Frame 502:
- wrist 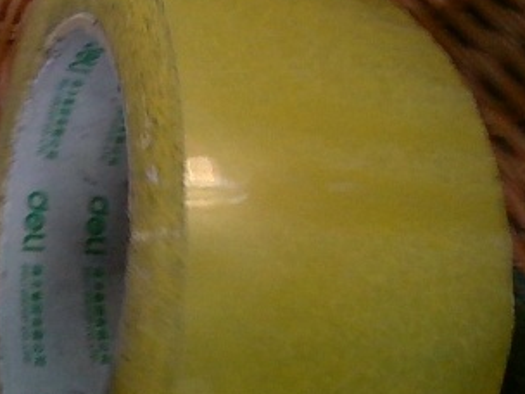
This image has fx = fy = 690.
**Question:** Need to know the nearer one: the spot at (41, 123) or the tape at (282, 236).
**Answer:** tape at (282, 236)

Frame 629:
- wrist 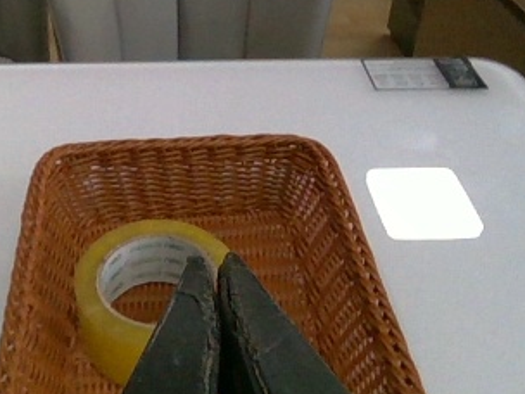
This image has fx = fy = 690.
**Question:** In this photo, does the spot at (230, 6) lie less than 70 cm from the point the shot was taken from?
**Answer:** no

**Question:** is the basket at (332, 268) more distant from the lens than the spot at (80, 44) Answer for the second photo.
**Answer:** no

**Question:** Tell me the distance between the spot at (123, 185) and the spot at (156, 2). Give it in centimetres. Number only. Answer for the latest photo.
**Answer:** 64.2

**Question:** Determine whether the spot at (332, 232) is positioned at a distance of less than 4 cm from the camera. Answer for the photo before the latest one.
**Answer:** no

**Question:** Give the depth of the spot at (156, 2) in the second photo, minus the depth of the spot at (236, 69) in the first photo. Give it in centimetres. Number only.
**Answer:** 105.2

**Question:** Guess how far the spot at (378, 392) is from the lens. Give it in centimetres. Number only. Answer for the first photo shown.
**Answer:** 7.8

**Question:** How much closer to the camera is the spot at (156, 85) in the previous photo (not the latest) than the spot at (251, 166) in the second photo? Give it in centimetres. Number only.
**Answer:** 51.3

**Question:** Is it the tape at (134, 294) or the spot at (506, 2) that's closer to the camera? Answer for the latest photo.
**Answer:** tape at (134, 294)

